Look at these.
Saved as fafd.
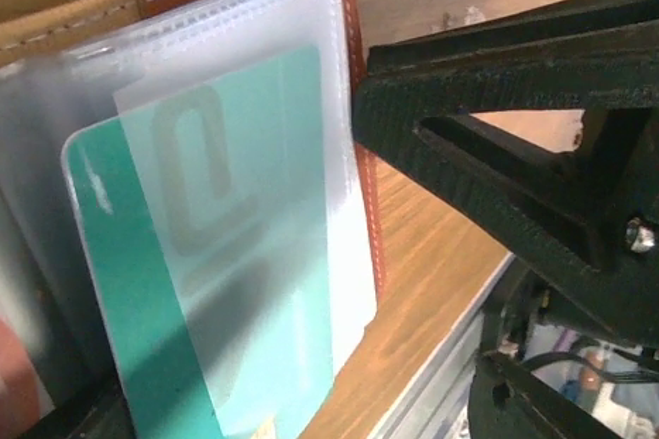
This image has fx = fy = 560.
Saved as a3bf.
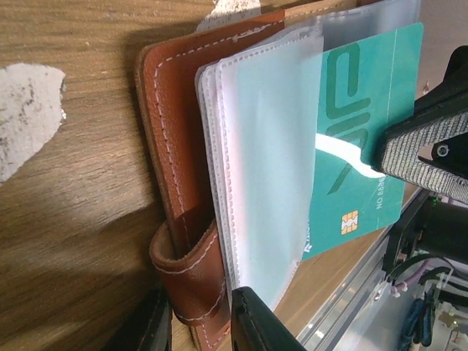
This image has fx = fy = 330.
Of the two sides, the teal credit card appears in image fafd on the left.
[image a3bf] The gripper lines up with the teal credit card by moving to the right.
